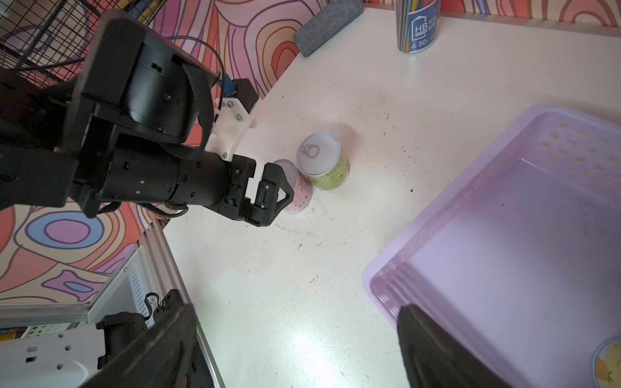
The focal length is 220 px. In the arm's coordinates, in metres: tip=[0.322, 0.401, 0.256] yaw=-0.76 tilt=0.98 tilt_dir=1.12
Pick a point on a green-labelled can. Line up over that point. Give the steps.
Green-labelled can: pixel (322, 159)
Going straight down, the gripper lands at: (375, 310)
Offset right in the image ≈ -0.045 m
Offset up in the image ≈ 0.200 m
Image right, in the arm's axes = (cos(yaw), sin(yaw)) = (cos(-0.76), sin(-0.76)) = (0.725, -0.689)
Image up, in the arm's axes = (-sin(yaw), cos(yaw)) = (0.689, 0.725)
Move = offset right × image right + offset up × image up = -0.045 × (0.725, -0.689) + 0.200 × (0.689, 0.725) = (0.105, 0.176) m
New position = tip + move = (0.322, 0.401) + (0.105, 0.176) = (0.427, 0.577) m
Length of the move = √(0.105² + 0.176²) = 0.205 m
Lined up to begin with (within 0.02 m)? 0.205 ≥ 0.02, so no
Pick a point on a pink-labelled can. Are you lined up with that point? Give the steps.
Pink-labelled can: pixel (298, 181)
Going straight down, the gripper lands at: (375, 310)
Offset right in the image ≈ -0.090 m
Offset up in the image ≈ 0.177 m
Image right, in the arm's axes = (cos(yaw), sin(yaw)) = (cos(-0.76), sin(-0.76)) = (0.725, -0.689)
Image up, in the arm's axes = (-sin(yaw), cos(yaw)) = (0.689, 0.725)
Move = offset right × image right + offset up × image up = -0.090 × (0.725, -0.689) + 0.177 × (0.689, 0.725) = (0.057, 0.190) m
New position = tip + move = (0.322, 0.401) + (0.057, 0.190) = (0.379, 0.591) m
Length of the move = √(0.057² + 0.190²) = 0.198 m
Lined up (within 0.02 m)? 0.198 ≥ 0.02, so no
